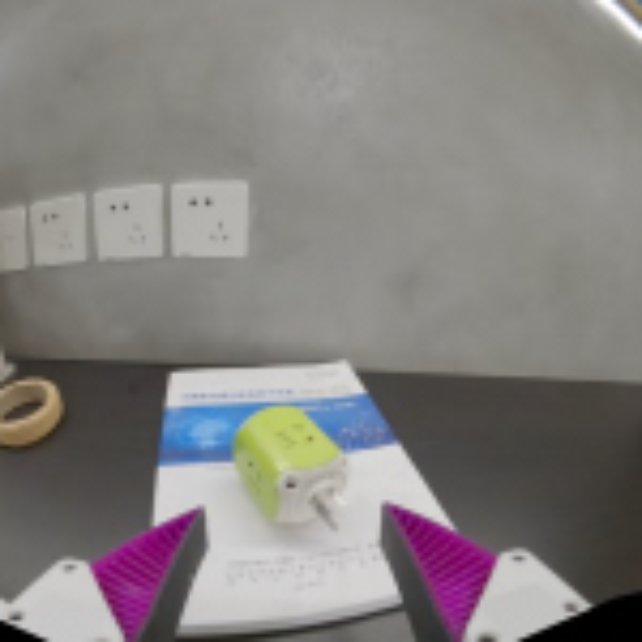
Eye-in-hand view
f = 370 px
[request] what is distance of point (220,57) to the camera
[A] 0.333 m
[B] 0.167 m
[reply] A
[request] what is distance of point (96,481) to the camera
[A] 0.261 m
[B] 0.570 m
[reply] A
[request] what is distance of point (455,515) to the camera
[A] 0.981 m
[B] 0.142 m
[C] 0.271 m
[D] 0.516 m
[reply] C
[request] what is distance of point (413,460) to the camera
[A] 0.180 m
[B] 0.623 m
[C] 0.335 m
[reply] C
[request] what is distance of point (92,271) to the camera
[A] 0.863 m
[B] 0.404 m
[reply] B
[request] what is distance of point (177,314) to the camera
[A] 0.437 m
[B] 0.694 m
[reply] A
